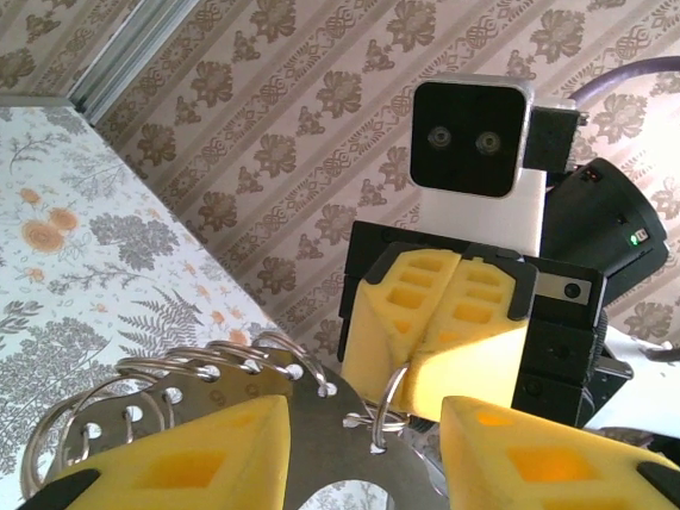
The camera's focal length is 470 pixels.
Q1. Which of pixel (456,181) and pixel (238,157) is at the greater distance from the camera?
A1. pixel (238,157)

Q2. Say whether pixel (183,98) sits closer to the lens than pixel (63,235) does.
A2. no

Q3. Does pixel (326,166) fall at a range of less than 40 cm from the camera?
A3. no

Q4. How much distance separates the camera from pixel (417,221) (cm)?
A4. roughly 70.3 cm

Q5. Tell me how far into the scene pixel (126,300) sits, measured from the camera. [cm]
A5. roughly 51.7 cm

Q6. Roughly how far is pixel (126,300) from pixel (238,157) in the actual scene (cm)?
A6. roughly 29.9 cm

